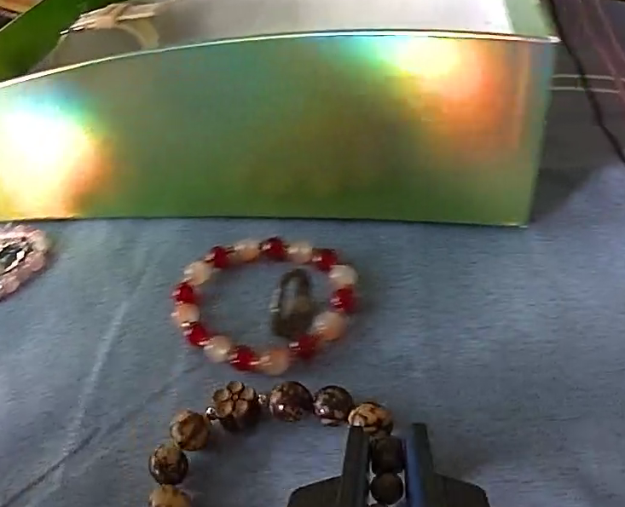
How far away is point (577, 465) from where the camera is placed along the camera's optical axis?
11.3 centimetres

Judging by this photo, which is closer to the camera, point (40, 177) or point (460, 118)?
point (460, 118)

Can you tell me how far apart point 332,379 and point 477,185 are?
0.255 ft

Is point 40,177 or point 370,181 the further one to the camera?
point 40,177

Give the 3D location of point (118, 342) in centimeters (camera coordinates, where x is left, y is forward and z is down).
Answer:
(6.6, 16.7, 2.8)

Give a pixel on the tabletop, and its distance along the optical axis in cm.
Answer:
(565, 351), 13.8 cm

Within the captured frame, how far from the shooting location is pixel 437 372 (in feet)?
0.463

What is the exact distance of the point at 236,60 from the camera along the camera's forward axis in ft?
0.485

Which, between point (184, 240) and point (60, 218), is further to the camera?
point (60, 218)

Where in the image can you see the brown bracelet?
[236, 403]

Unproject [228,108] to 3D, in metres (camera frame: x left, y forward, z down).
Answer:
(0.027, 0.161, -0.046)

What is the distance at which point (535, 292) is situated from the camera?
6.10 inches

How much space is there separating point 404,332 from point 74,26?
0.245 metres

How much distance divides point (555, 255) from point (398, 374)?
0.070 meters

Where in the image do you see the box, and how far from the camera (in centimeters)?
(258, 146), 17.0 centimeters

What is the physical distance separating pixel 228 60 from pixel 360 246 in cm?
7.6

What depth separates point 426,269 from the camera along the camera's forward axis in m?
0.168

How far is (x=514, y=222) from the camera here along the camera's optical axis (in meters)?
0.172

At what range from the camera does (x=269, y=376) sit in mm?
149

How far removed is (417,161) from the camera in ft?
0.533
